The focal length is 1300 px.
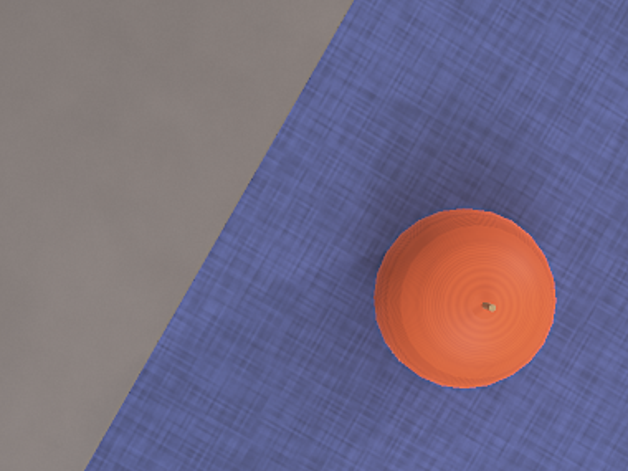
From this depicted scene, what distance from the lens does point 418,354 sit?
1.564 ft

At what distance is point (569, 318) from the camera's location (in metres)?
0.535

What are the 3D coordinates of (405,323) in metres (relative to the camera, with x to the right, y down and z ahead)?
(0.033, 0.032, 0.474)

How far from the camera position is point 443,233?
476 mm

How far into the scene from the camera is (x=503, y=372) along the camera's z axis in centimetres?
48.0

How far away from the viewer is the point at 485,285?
0.466 m

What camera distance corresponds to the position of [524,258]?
474mm

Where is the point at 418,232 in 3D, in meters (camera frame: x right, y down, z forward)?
(0.039, -0.001, 0.484)

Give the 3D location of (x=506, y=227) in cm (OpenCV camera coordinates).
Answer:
(7.1, -0.3, 48.2)

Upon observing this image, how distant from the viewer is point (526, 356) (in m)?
0.480

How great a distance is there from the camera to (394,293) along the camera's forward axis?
0.478 m

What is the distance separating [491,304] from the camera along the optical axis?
456 millimetres
